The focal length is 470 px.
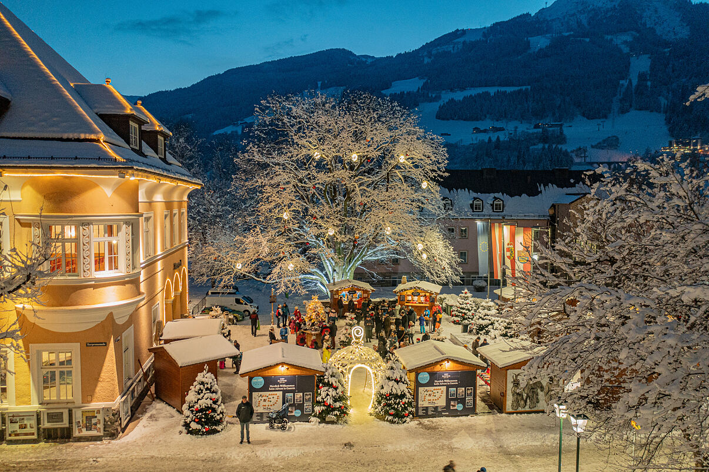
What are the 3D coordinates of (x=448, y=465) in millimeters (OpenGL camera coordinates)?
(2728, -6646, -13570)

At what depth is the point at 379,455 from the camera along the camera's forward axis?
14148 mm

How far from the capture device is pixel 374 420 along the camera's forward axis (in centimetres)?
1664

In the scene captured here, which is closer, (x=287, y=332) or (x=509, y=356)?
(x=509, y=356)

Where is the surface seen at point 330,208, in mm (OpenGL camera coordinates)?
(-1569, 1777, -30188)

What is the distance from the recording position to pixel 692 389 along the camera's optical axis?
20.7 ft

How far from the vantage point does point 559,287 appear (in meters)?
7.45

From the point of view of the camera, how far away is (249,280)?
45.9m

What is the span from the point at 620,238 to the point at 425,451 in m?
8.76

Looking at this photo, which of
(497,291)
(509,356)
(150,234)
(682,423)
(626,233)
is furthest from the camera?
(497,291)

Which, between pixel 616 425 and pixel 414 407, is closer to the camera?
pixel 616 425

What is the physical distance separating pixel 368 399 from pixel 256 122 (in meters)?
25.4

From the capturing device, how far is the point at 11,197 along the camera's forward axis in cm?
1441

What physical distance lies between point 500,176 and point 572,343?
1709 inches

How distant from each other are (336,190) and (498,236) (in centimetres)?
1080

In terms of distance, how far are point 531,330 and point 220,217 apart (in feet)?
137

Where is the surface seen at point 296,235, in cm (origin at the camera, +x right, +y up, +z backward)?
(-393, 4, -3156)

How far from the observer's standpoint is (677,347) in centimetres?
628

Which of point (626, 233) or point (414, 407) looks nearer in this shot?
point (626, 233)

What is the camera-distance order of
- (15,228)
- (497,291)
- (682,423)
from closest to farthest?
(682,423) < (15,228) < (497,291)

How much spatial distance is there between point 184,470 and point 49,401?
5376mm

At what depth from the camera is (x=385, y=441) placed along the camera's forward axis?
1511 centimetres

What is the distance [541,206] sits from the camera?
45.9 meters
